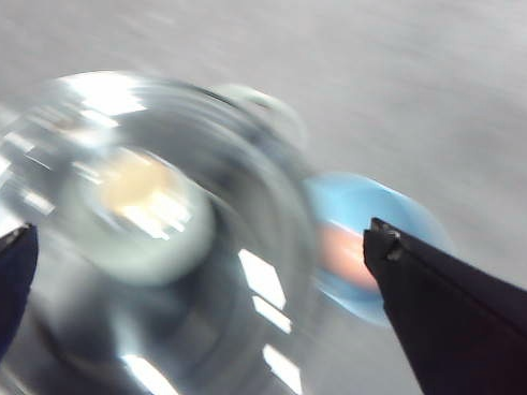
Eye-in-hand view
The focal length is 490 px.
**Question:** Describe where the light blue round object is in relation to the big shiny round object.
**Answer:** The light blue round object is next to the big shiny round object.

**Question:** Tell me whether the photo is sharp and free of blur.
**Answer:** No, the photo is quite blurry.

**Question:** What's the sideways correction so the jaws line up with the plate seen at (367,195) in m? Reply in plain English.
**Answer:** Roughly 0.140 m to the right for the plate seen at (367,195).

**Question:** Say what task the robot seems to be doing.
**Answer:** Handling kitchen items

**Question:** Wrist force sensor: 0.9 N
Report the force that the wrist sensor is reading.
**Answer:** The wrist force sensor reads 0.9 N.

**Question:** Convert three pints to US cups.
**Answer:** 6 US cups

**Question:** Forward gap along the tool axis between gripper tips and the plate seen at (367,195) in m? Tell me briefly.
**Answer:** That'd be 0.271 m.

